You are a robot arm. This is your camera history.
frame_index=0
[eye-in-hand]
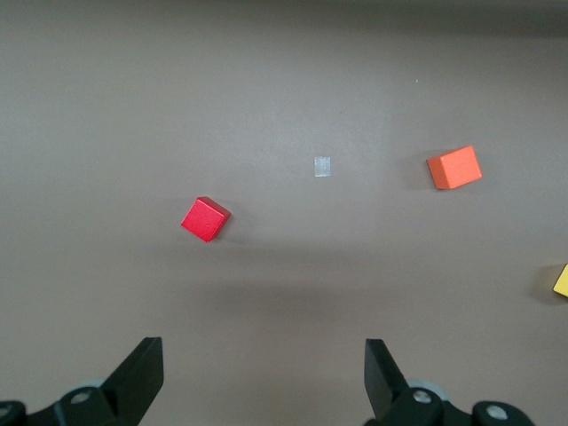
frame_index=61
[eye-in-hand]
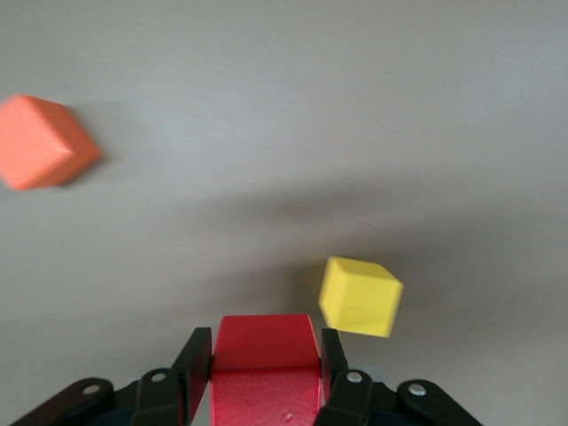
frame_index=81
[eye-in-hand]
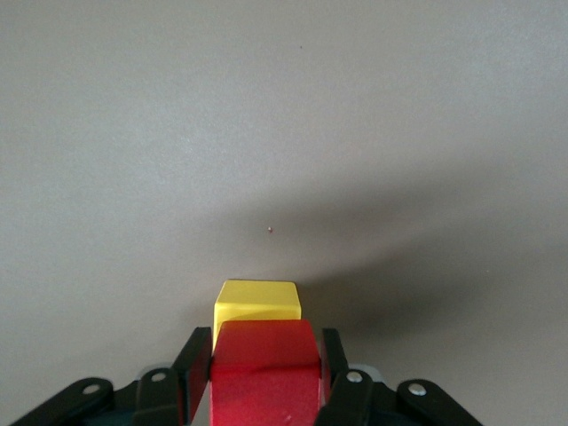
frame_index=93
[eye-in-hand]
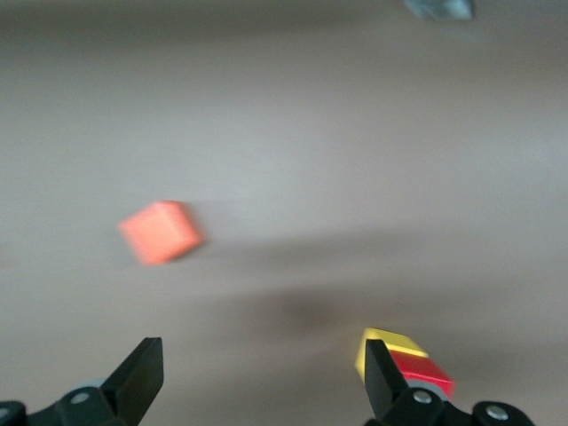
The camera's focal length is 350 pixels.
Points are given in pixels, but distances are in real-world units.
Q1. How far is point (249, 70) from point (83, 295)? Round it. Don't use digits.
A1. Thirty-one centimetres

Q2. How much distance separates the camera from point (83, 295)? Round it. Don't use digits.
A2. Thirty-eight centimetres

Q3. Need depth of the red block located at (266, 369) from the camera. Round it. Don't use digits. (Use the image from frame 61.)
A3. Fifteen centimetres

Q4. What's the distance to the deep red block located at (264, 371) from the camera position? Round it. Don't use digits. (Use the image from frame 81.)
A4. Fifteen centimetres

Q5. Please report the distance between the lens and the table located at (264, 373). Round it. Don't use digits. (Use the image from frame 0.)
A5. Fifty-six centimetres

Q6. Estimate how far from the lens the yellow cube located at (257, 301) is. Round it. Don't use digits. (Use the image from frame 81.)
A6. Twenty centimetres

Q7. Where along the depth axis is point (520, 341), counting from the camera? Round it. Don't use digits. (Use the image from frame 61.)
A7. Thirty-five centimetres

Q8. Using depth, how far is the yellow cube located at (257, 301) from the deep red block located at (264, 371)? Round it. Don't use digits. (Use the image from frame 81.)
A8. Six centimetres

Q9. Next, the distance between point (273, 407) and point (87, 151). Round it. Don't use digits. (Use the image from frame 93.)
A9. Thirty-six centimetres

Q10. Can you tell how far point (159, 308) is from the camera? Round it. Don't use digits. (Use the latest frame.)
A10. Thirty-nine centimetres

